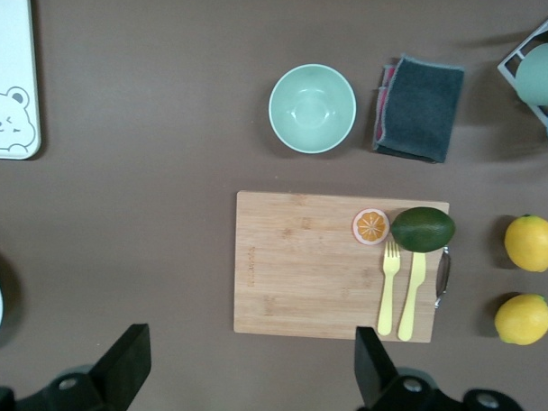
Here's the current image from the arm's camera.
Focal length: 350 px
How much distance separates the camera from the spot at (110, 177)? Use a full sentence.
Answer: The depth of the spot at (110, 177) is 0.569 meters.
In three-dimensional space, how far apart are the spot at (196, 86) and the spot at (309, 388)? Use a full sentence.
Answer: The spot at (196, 86) and the spot at (309, 388) sit about 0.542 meters from each other.
Please tell me the depth of the spot at (309, 388) as seen from the camera. Use a full sentence.
Answer: The range from the camera to the spot at (309, 388) is 0.610 meters.
Camera distance of the spot at (196, 86)? Use a full sentence.
Answer: The z-distance from the camera to the spot at (196, 86) is 0.541 meters.
